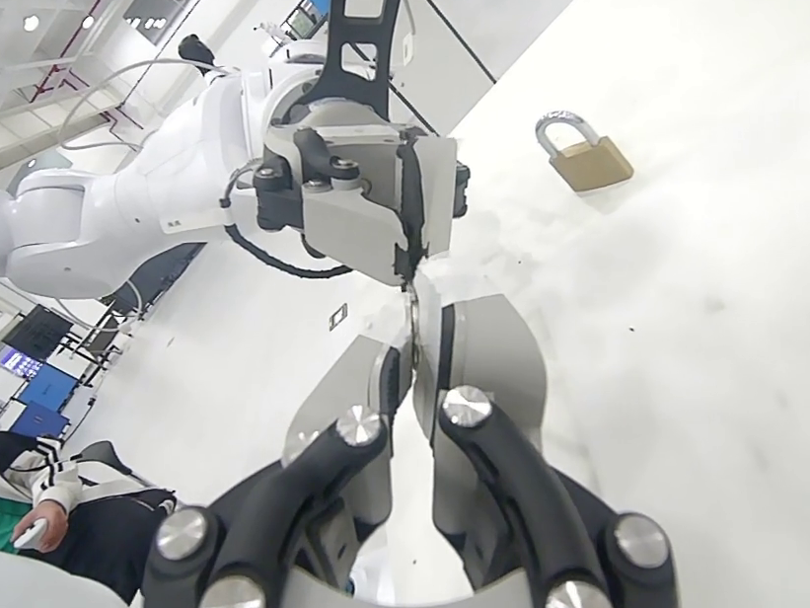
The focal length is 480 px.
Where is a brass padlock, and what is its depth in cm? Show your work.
Position in the image: (594, 163)
Endpoints: (557, 170), (599, 136)
Apparent span = √((599 − 557)² + (170 − 136)²) = 54 px
Physical span ≈ 3.6 cm
Depth = focal length × physical span / apparent span = 480 × 3.6 / 54 = 32.0 cm
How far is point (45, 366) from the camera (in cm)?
457.7
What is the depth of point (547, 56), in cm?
50.7
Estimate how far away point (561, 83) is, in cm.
44.7
